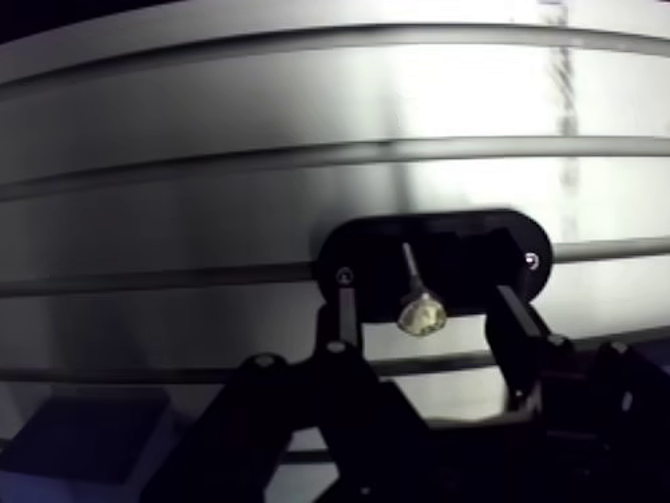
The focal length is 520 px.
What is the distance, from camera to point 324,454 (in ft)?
0.838

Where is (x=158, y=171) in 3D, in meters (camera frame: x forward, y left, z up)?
(0.218, 0.079, 0.036)

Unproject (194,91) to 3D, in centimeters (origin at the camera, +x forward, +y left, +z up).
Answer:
(20.6, 6.0, 6.8)

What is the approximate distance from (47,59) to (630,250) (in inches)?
11.71

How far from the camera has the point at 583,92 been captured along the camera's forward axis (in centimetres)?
20.5

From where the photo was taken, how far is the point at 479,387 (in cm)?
24.0

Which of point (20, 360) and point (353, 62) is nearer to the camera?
point (353, 62)

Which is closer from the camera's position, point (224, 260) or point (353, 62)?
point (353, 62)

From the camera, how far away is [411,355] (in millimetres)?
235

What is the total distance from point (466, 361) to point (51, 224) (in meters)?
0.213

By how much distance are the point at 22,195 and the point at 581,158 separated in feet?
0.878

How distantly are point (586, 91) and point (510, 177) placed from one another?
0.182 feet

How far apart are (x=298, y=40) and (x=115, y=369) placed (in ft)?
0.600

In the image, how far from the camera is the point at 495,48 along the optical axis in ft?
0.660

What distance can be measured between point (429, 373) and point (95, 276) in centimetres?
16.9

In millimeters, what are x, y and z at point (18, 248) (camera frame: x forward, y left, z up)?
(223, 160, 2)

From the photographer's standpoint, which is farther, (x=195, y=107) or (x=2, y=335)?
(x=2, y=335)

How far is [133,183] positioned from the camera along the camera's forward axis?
21.6 centimetres

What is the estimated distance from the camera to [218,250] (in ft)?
0.733

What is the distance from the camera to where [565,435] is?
0.088 meters

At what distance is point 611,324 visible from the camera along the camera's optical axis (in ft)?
0.762
